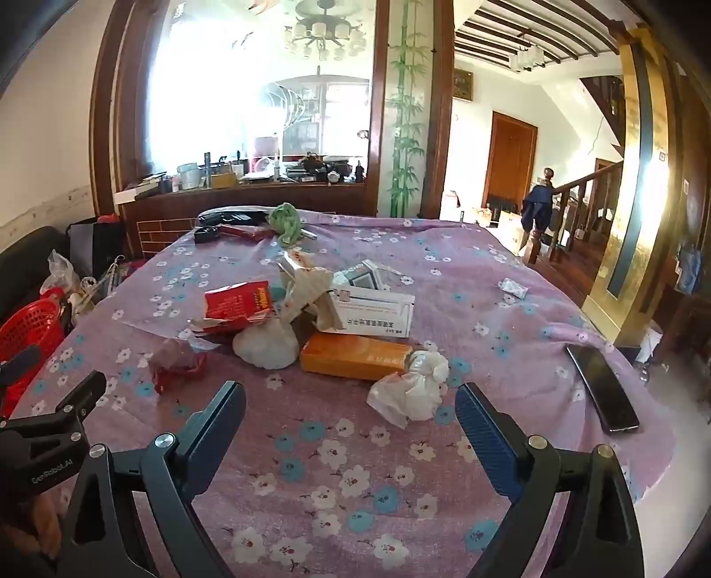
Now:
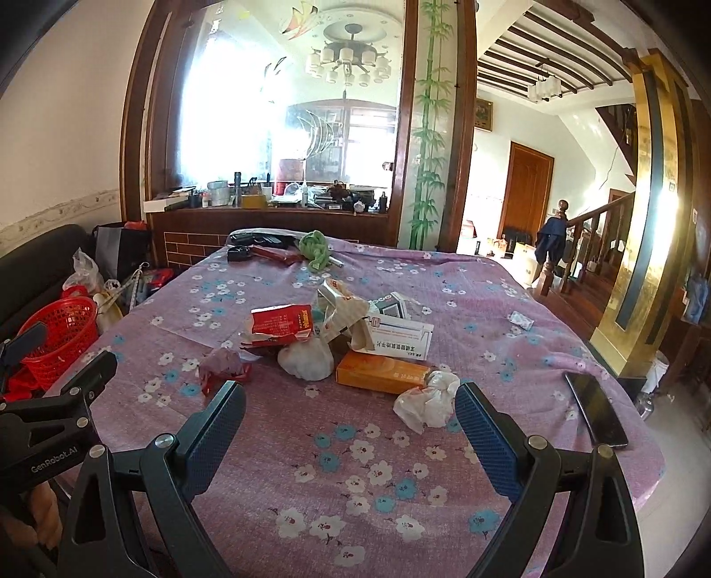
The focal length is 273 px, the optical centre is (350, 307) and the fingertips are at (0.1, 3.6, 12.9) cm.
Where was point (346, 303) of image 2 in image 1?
[307, 275]
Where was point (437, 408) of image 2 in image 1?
[421, 398]
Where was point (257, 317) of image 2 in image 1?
[211, 299]
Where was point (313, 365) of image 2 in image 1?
[272, 351]
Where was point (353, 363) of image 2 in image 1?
[320, 345]
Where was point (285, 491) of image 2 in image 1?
[242, 507]
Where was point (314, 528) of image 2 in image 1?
[276, 553]
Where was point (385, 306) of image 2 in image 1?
[355, 276]
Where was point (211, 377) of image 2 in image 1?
[162, 373]
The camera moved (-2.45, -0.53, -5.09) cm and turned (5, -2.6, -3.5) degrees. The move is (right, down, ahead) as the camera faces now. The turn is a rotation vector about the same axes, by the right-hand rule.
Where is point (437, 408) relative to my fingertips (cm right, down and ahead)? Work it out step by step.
In image 1: (421, 398)
Lens distortion: too large to triangulate
Depth ≈ 24.4 cm
Right of the camera ≈ 8.5 cm
Down from the camera ≈ 9.9 cm
Offset = (right, down, depth) − fingertips = (8.5, 9.9, 24.4) − (0.1, 3.6, 12.9) = (8.4, 6.3, 11.5) cm
Between the fingers? no
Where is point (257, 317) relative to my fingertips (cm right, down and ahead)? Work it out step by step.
In image 1: (211, 299)
Lens distortion: too large to triangulate
Depth ≈ 33.1 cm
Right of the camera ≈ -11.7 cm
Down from the camera ≈ 1.3 cm
Offset = (right, down, depth) − fingertips = (-11.7, 1.3, 33.1) − (0.1, 3.6, 12.9) = (-11.8, -2.3, 20.2) cm
Between the fingers? no
